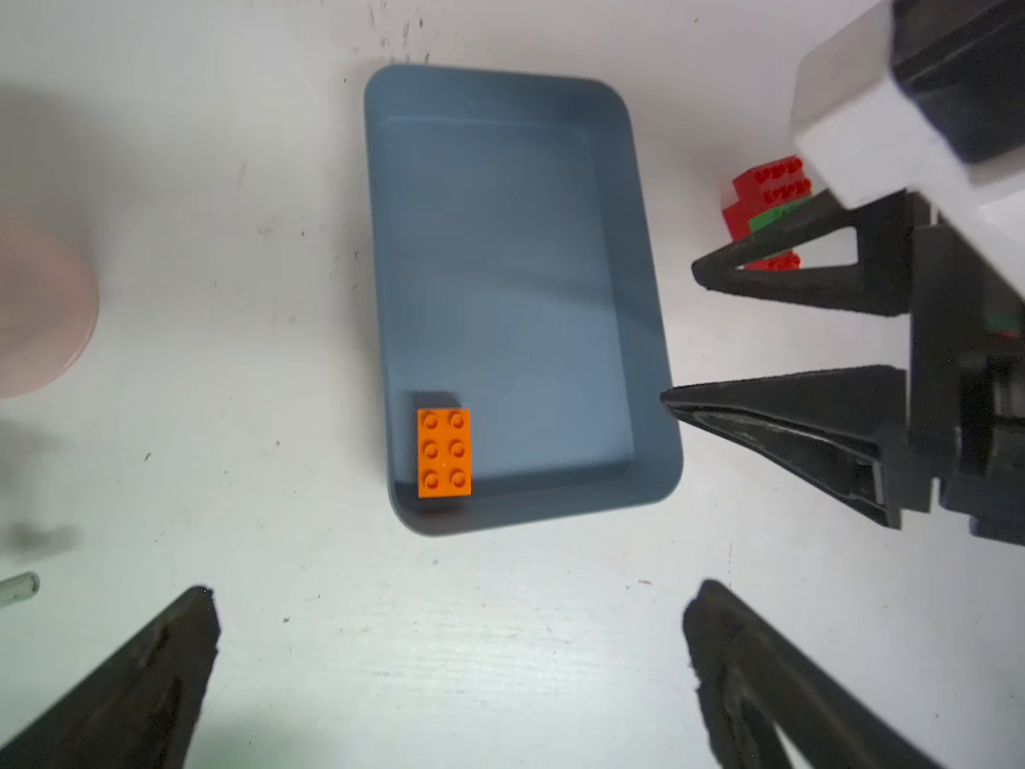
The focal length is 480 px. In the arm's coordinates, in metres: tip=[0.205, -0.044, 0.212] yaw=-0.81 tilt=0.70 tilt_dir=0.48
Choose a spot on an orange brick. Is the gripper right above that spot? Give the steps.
Orange brick: at (444, 451)
Spot straight below the gripper: (380, 493)
Offset right in the picture ~ 0.035 m
Offset up in the picture ~ 0.023 m
Picture right, in the arm's axes = (cos(yaw), sin(yaw)) = (cos(-0.81), sin(-0.81)) = (0.689, -0.724)
Picture up, in the arm's axes = (-sin(yaw), cos(yaw)) = (0.724, 0.689)
Move = offset right * picture right + offset up * picture up = 0.035 * (0.689, -0.724) + 0.023 * (0.724, 0.689) = (0.041, -0.009) m
Goal = tip + move = (0.205, -0.044) + (0.041, -0.009) = (0.246, -0.053) m
Distance to move = sqrt(0.041**2 + (-0.009)**2) = 0.042 m
Lined up (within 0.02 m)? 0.042 >= 0.02, so no
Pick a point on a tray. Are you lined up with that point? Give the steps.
Tray: at (519, 102)
Spot straight below the gripper: (380, 493)
Offset right in the picture ~ 0.090 m
Offset up in the picture ~ 0.248 m
Picture right, in the arm's axes = (cos(yaw), sin(yaw)) = (cos(-0.81), sin(-0.81)) = (0.689, -0.724)
Picture up, in the arm's axes = (-sin(yaw), cos(yaw)) = (0.724, 0.689)
Move = offset right * picture right + offset up * picture up = 0.090 * (0.689, -0.724) + 0.248 * (0.724, 0.689) = (0.242, 0.106) m
Goal = tip + move = (0.205, -0.044) + (0.242, 0.106) = (0.447, 0.062) m
Distance to move = sqrt(0.242**2 + 0.106**2) = 0.264 m
Lined up (within 0.02 m)? 0.264 >= 0.02, so no
